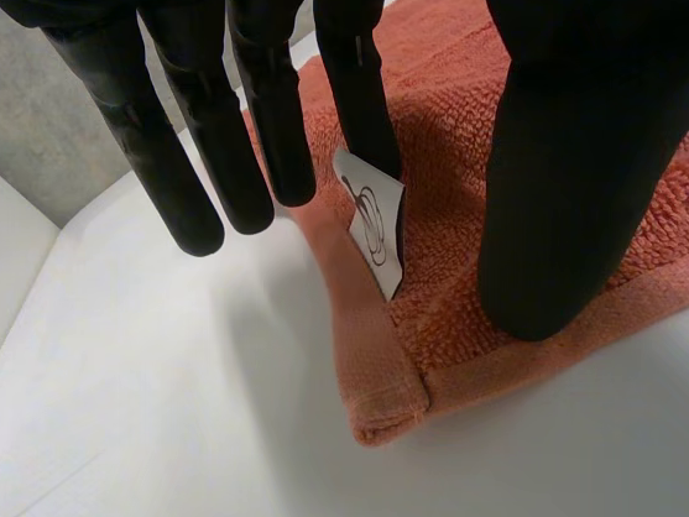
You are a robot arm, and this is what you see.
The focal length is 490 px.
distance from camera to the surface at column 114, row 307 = 28 centimetres
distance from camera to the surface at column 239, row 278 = 21 centimetres
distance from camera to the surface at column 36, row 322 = 36 centimetres
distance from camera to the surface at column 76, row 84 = 59 centimetres
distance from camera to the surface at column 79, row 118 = 60 centimetres
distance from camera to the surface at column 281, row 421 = 13 centimetres
